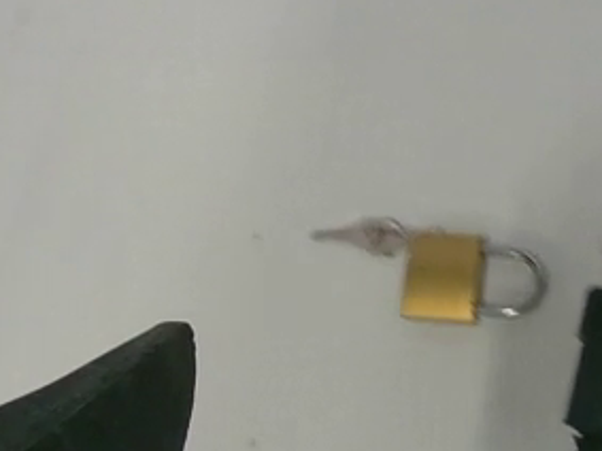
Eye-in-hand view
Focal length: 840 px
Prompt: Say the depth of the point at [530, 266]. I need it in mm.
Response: 331

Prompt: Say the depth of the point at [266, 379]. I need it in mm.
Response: 369

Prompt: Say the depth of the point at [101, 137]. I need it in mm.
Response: 459

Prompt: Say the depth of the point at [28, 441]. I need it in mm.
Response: 96

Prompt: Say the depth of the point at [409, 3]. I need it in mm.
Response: 407

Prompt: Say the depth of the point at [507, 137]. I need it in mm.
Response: 360

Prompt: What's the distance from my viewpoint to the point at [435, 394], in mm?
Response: 334

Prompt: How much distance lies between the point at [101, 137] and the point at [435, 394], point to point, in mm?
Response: 231

